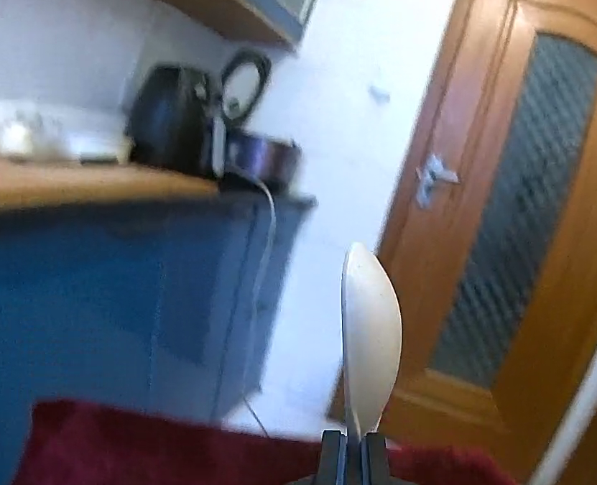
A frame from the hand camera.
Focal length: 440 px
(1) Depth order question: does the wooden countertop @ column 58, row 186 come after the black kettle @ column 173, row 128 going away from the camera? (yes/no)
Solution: No.
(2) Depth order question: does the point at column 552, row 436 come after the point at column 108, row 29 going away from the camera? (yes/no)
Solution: Yes.
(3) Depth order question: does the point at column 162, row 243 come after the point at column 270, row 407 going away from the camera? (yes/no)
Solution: No.
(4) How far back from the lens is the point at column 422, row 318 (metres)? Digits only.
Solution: 1.46
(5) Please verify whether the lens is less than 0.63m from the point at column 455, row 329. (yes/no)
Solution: No.
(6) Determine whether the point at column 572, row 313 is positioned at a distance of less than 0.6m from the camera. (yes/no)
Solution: No.
